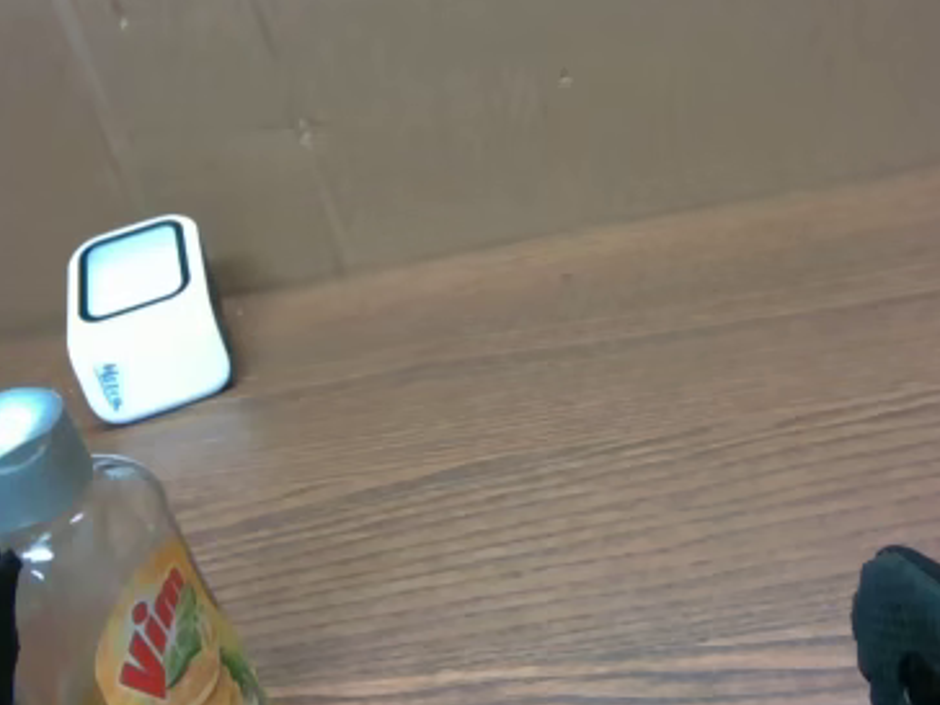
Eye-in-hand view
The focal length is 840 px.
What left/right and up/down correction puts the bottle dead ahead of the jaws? 0.086 meters to the left, then 0.115 meters down
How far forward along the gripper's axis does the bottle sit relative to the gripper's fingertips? 0.085 meters
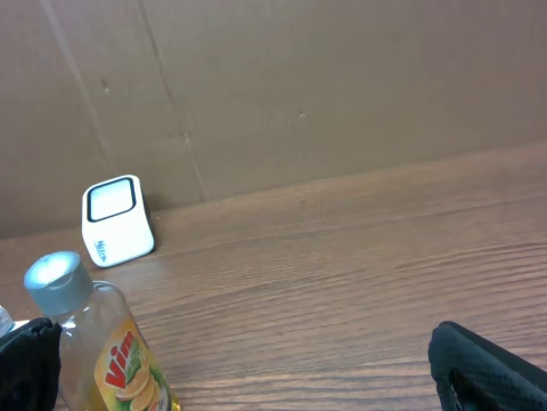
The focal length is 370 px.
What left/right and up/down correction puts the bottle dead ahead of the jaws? 0.086 meters to the left, then 0.115 meters down
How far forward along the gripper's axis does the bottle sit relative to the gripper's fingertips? 0.085 meters
